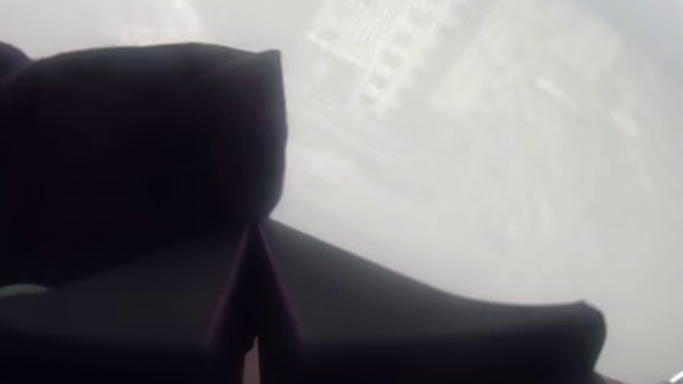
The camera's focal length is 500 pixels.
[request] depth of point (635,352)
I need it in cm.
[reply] Around 53.7 cm.
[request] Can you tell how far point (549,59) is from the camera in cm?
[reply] It's roughly 37.9 cm from the lens.
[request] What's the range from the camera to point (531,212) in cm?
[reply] 45.6 cm.
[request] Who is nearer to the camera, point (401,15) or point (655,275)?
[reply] Point (401,15) is closest.
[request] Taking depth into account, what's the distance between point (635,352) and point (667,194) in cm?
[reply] It's about 23.6 cm.
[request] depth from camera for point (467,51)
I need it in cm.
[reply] Estimated at 39.1 cm.
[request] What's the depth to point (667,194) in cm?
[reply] Looks like 42.1 cm.
